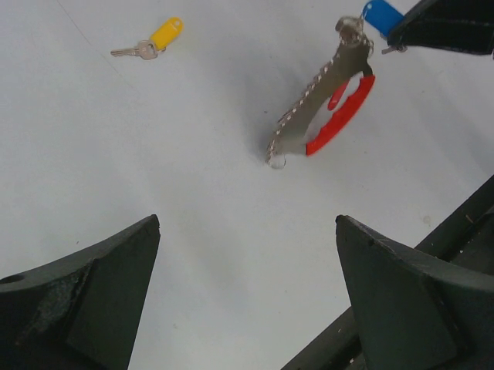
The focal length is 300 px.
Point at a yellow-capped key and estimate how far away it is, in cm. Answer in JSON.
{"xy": [170, 30], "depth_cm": 36.7}
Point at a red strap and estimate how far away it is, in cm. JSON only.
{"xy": [345, 113], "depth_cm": 35.1}
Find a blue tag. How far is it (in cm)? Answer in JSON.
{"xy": [380, 15], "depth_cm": 26.4}
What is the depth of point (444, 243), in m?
0.398
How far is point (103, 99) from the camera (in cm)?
33.5
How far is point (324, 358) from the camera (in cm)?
31.6
